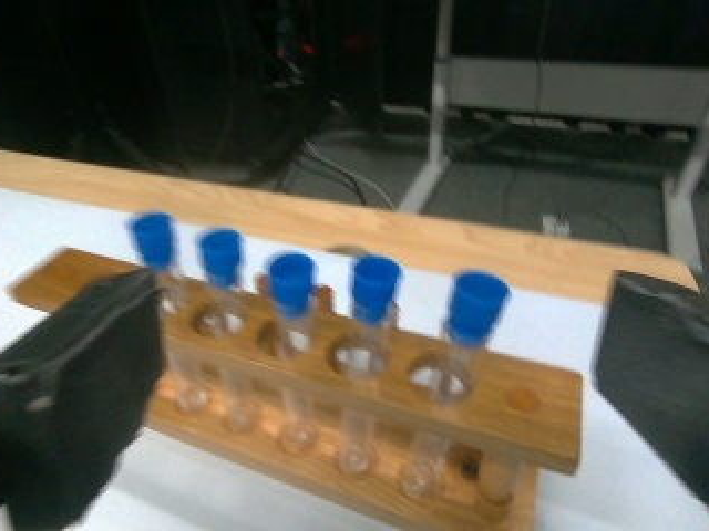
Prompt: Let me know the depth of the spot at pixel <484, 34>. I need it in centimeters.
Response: The spot at pixel <484, 34> sits about 170.4 cm away.

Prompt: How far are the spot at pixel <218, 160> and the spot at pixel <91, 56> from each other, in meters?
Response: Looks like 0.482 m.

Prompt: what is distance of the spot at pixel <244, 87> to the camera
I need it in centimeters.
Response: Close to 151.3 cm.

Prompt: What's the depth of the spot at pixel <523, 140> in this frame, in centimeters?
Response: It's roughly 192.2 cm from the lens.

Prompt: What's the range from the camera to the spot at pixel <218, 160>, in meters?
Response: Estimated at 1.632 m.

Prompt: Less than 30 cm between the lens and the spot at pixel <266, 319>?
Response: yes

